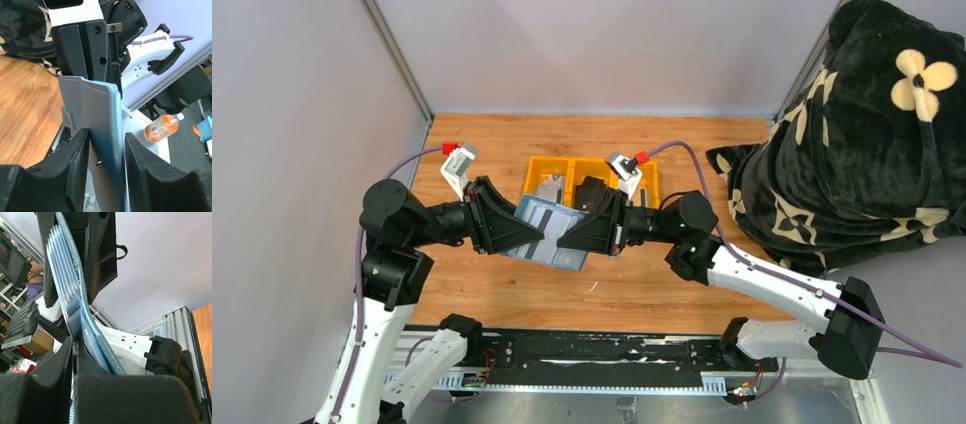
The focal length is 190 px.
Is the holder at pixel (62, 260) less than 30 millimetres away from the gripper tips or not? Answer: no
